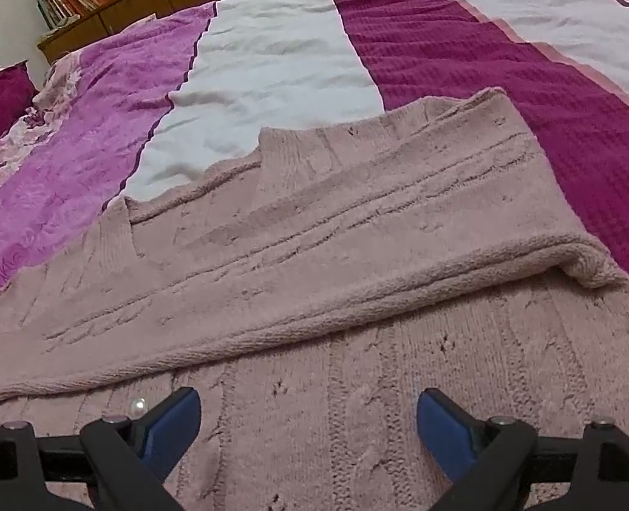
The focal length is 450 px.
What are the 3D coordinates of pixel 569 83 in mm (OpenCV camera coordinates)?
(208, -145, 312)

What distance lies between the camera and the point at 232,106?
0.518 m

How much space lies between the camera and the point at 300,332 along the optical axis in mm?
195

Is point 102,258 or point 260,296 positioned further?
point 102,258

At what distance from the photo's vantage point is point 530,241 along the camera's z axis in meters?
0.179

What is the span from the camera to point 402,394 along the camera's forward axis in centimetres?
16.3

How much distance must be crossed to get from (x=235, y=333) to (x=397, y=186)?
0.127 metres

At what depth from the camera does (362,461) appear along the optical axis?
147 mm

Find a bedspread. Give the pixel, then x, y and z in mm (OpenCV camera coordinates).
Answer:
(612, 165), at (175, -56, 222)

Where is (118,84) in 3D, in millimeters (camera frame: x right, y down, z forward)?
(-412, -372, 854)

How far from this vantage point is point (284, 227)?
0.896 ft

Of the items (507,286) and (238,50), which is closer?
(507,286)

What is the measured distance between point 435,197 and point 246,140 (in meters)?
0.231

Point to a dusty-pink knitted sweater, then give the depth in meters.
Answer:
(369, 287), 0.196 meters

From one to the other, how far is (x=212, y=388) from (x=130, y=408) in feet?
0.148

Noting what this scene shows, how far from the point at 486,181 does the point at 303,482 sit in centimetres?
18.1

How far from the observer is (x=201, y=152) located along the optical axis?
0.442m

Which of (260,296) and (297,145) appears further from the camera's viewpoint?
(297,145)

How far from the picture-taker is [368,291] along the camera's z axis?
0.194 metres
